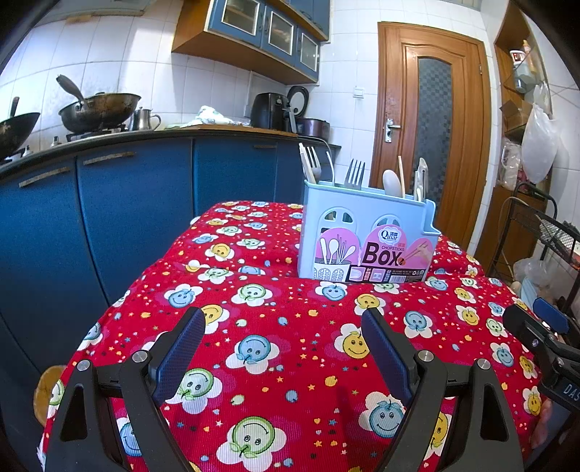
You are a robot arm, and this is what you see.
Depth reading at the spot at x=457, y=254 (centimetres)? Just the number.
35.8
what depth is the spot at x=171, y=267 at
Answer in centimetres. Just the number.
25.9
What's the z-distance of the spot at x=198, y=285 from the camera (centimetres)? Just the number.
23.0
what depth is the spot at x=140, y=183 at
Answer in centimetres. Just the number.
52.0
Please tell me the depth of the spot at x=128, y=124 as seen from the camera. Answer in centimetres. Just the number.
71.5
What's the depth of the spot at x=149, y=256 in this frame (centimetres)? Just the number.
61.8
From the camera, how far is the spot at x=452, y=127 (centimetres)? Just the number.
103.2
